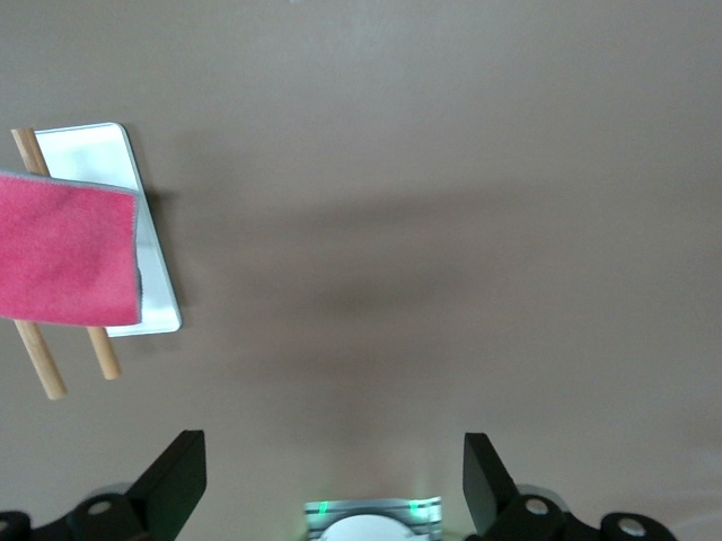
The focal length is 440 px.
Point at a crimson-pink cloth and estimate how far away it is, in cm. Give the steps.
Location: (69, 269)
Opposite edges: (69, 182), (69, 324)
Size in pixels = 324 - 182 = 142 px
True size ≈ 12.5 cm
Distance = focal length * true size / size in pixels = 440 * 12.5 / 142 = 38.7 cm
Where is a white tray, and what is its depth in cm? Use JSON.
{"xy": [94, 152], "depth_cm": 45.6}
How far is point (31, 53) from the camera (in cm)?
43.0
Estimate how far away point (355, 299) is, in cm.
50.9
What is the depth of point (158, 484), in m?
0.115
